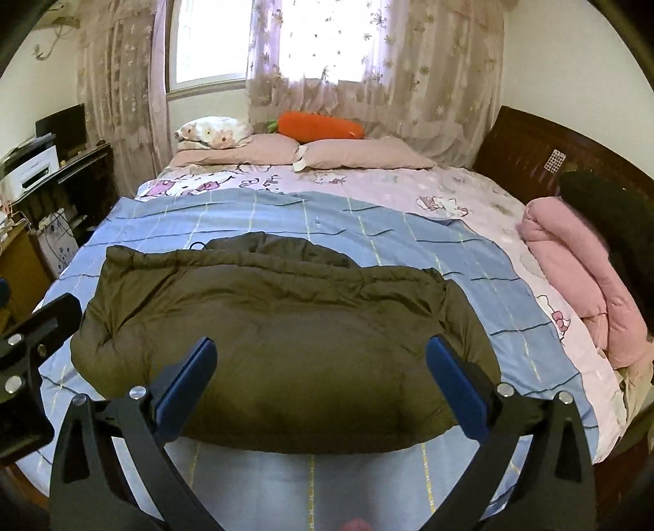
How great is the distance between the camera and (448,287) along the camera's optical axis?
32.1 centimetres

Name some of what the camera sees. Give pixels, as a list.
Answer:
- rolled pink quilt [581, 277]

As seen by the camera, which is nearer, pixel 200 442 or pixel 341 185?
pixel 200 442

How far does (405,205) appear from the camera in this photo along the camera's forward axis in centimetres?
81.7

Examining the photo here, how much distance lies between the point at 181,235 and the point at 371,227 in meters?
0.511

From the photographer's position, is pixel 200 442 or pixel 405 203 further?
pixel 405 203

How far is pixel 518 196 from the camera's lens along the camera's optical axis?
1.110 meters

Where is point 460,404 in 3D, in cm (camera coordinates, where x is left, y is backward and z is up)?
(-4.9, -7.1, -5.0)

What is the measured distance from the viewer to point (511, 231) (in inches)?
29.95

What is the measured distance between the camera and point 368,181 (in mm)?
979

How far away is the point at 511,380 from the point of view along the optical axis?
1.030 feet

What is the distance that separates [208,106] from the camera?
1193 millimetres

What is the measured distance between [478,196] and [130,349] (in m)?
1.303

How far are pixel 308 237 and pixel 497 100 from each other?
5.629 ft

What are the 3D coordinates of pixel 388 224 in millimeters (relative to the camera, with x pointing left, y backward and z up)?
(-179, -680, 118)

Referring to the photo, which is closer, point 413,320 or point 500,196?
point 413,320

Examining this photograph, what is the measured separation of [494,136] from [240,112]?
5.516 feet

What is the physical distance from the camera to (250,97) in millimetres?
1158
